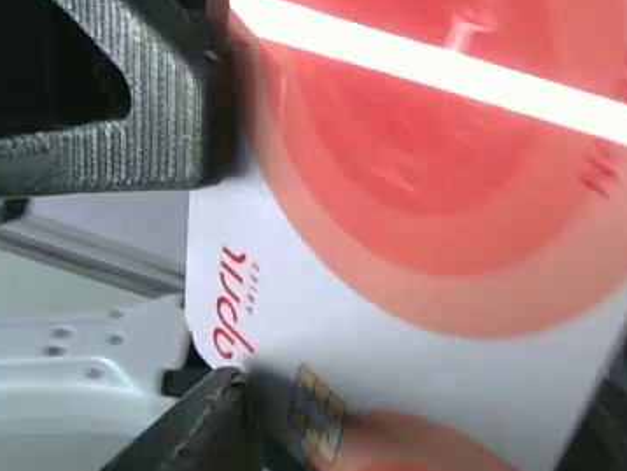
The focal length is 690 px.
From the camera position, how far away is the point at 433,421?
74 millimetres

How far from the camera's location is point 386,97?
63mm

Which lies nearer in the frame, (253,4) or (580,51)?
(580,51)

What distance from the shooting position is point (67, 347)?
0.360 metres

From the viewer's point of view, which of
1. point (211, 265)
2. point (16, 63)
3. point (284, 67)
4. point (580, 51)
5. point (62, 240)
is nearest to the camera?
point (580, 51)

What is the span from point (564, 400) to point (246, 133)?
0.045m

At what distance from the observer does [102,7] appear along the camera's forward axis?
0.084 m

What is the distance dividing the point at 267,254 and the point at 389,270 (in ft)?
0.064

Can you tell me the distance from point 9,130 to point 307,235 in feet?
0.227

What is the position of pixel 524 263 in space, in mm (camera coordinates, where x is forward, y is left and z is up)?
(58, -18, -2)

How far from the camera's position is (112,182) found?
92 mm

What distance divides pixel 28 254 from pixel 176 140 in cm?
75.3

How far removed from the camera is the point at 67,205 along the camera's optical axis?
0.757 meters

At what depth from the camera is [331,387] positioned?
8.4cm

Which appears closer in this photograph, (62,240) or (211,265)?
(211,265)

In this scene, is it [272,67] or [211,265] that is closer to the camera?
[272,67]

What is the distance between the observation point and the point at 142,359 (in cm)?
34.8

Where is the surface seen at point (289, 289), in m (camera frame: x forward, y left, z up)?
(0.083, 0.003, -0.006)

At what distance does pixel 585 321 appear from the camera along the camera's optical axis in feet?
0.188

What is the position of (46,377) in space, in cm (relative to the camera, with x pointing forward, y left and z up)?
(35.5, 12.7, -6.7)

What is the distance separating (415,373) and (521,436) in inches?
0.48

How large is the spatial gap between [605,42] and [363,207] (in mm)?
30

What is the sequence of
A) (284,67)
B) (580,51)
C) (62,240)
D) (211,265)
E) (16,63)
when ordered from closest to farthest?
1. (580,51)
2. (284,67)
3. (211,265)
4. (16,63)
5. (62,240)
